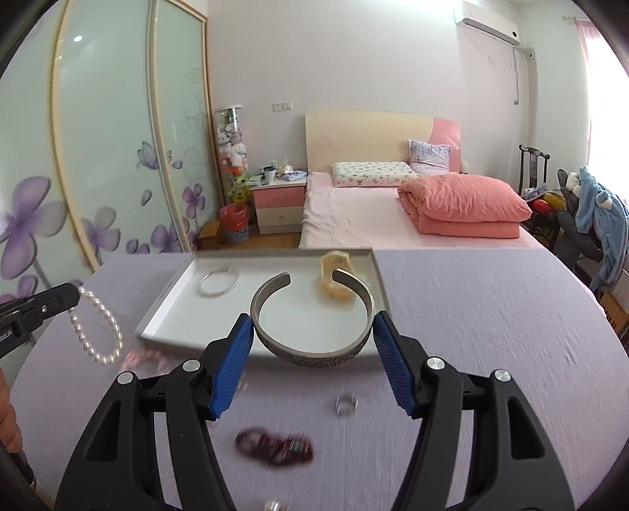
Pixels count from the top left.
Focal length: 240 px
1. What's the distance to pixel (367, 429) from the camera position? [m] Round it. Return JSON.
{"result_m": 0.18}
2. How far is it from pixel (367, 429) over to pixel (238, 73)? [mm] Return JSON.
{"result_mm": 2472}
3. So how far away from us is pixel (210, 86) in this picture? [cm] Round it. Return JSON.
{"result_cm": 172}
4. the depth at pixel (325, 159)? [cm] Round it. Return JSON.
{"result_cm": 204}
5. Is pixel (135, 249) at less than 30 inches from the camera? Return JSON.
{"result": false}
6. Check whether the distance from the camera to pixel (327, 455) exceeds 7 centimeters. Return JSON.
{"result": true}
